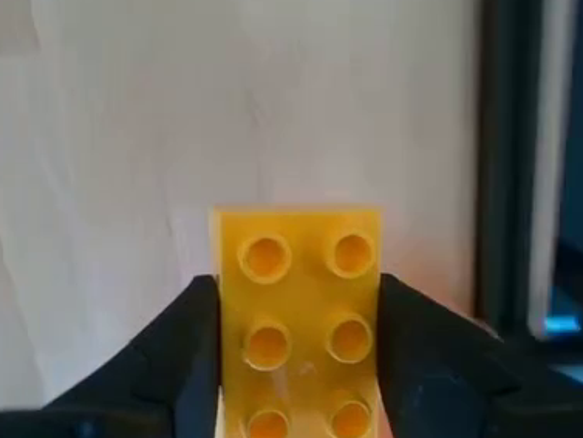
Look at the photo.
farther target (point (113, 81), the yellow studded block located at (299, 299)): Point (113, 81).
farther target (point (150, 73), point (392, 282)): Point (150, 73).
farther target (point (569, 110), point (259, 226)): Point (569, 110).
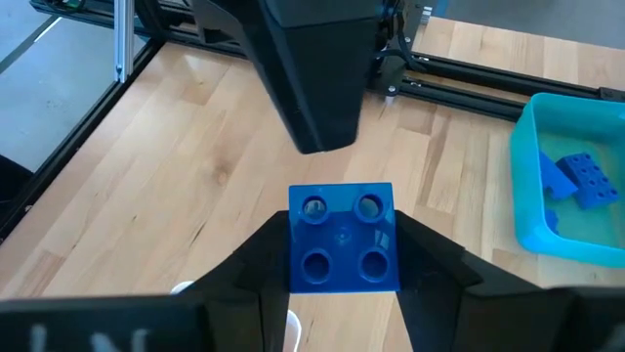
farther target (point (341, 312), the blue four-stud block located at (344, 240)): Point (341, 312).
farther target (point (462, 36), point (172, 252)): Point (462, 36).
farther target (point (489, 56), point (388, 249)): Point (489, 56).
